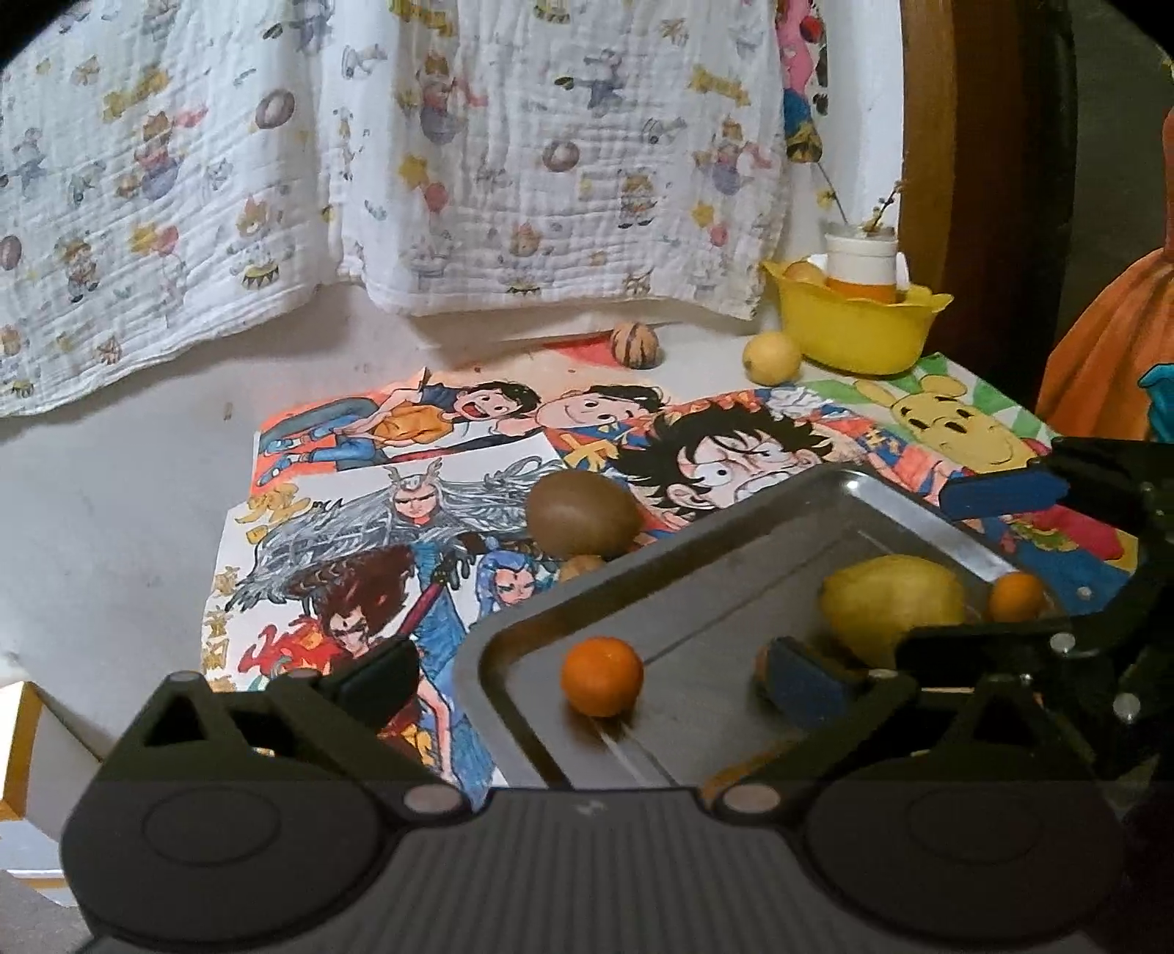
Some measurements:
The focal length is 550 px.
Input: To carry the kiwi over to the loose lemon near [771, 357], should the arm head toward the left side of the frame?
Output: no
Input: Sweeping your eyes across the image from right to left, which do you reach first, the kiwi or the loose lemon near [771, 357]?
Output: the loose lemon
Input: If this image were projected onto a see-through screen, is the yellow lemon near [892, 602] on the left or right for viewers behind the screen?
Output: left
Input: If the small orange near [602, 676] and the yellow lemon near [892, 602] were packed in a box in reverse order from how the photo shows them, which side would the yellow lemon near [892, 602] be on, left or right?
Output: left
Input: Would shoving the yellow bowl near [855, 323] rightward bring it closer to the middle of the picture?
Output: no
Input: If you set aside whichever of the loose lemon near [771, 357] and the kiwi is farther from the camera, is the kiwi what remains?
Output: yes
